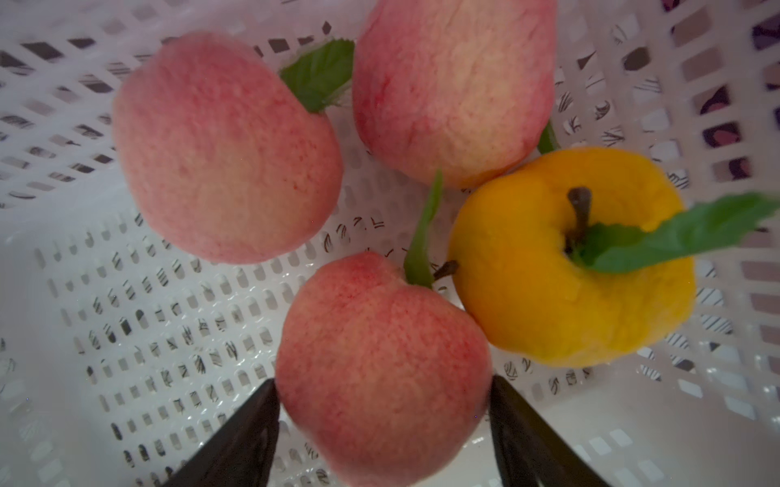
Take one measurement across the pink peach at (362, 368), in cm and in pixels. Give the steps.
Real size ≈ 6.4 cm
Edge pixels: (286, 316), (466, 440)
Apparent size = √((466 − 286)² + (440 − 316)²) = 219 px
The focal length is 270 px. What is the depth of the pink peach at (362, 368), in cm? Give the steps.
Depth = focal length × real size ÷ apparent size = 270 × 6.4 ÷ 219 = 7.9 cm
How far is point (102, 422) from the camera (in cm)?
14.9
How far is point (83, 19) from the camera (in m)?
0.085
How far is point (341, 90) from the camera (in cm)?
9.2
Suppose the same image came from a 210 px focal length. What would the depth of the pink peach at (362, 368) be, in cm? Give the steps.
Depth = focal length × real size ÷ apparent size = 210 × 6.4 ÷ 219 = 6.1 cm
